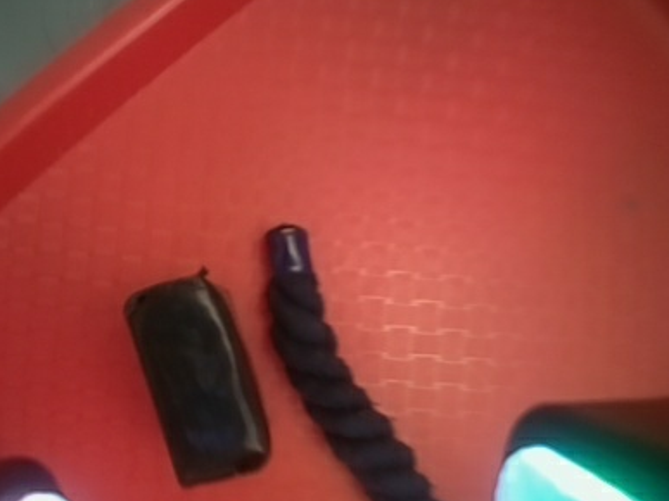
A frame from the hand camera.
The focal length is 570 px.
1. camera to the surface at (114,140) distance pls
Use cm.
That's 17.0 centimetres.
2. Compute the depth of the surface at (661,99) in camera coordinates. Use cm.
I'd estimate 19.5 centimetres.
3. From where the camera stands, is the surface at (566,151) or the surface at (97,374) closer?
The surface at (97,374), I think.
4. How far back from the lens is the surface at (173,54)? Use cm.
17.2 centimetres from the camera.
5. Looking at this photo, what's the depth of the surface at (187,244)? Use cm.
It's roughly 16.9 centimetres from the lens.
